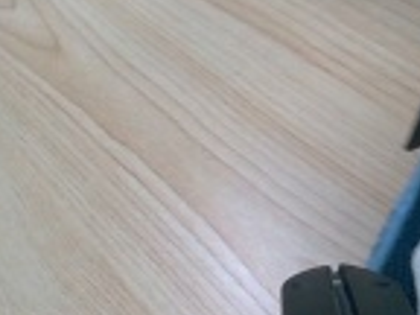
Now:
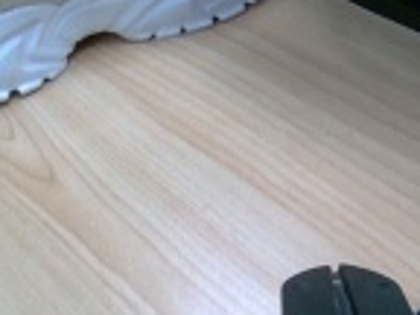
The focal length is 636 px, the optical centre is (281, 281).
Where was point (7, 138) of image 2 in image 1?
[8, 7]
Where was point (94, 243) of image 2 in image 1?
[103, 116]
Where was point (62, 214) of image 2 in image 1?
[67, 85]
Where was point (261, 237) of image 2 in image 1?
[298, 106]
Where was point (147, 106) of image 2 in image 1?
out of view
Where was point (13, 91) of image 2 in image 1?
out of view
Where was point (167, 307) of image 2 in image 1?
[186, 185]
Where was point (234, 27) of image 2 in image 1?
out of view
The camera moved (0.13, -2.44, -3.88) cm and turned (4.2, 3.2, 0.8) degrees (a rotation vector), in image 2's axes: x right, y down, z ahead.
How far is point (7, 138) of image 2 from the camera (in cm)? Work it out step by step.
Match in image 1: (8, 7)
Lens distortion: small
Without the rotation = (8, 7) rotated by (-4.2, -3.2, -0.8) degrees = (-30, 58)
Shift in y = 58 - 138 = -80 px
Pixels from centre = 58 - 281 = -223 px
Depth = (focal length * move down - pixels from centre * move ahead) / shift = (636 * (-2.44) - (-223) * (-3.88)) / (-80) = (-1551.84 - 865.24) / (-80) = -2417.08 / (-80) = 30.2 cm
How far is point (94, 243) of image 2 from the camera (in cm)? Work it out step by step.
Match in image 1: (103, 116)
Lens distortion: small
Without the rotation = (103, 116) rotated by (-4.2, -3.2, -0.8) degrees = (65, 165)
Shift in y = 165 - 243 = -78 px
Pixels from centre = 165 - 281 = -116 px
Depth = (focal length * move down - pixels from centre * move ahead) / shift = (636 * (-2.44) - (-116) * (-3.88)) / (-78) = (-1551.84 - 450.08) / (-78) = -2001.92 / (-78) = 25.7 cm
